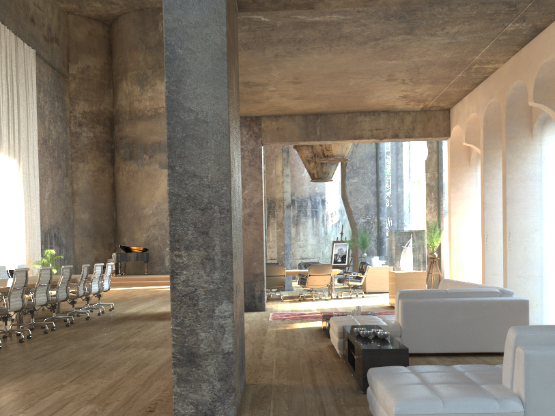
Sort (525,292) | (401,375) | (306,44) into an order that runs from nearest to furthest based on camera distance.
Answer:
(401,375), (306,44), (525,292)

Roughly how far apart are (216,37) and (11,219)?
17.2 meters

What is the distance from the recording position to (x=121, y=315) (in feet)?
37.5

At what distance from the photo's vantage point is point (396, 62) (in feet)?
29.3

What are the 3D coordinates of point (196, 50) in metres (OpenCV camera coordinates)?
(-0.57, -1.09, 4.27)

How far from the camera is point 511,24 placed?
7.65 metres

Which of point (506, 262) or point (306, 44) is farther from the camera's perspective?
point (506, 262)

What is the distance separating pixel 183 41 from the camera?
4270 millimetres

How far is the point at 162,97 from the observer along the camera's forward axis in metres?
25.7

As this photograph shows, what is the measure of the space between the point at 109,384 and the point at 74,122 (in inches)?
890

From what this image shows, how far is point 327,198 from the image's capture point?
2576 centimetres

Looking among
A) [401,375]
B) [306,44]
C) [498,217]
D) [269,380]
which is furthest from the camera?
[498,217]

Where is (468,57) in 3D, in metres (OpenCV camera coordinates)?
(2.68, -2.10, 8.84)

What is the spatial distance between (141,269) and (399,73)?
718 inches

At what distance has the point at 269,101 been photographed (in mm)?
10949

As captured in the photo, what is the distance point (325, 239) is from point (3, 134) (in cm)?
1310

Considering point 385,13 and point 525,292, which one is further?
point 525,292

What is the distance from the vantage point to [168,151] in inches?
166

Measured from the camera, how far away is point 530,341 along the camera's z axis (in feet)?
10.8

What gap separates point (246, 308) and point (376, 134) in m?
4.25

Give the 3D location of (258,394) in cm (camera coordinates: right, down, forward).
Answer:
(-15, 153, 478)

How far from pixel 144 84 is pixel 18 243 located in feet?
30.8

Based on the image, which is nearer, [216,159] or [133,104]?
[216,159]
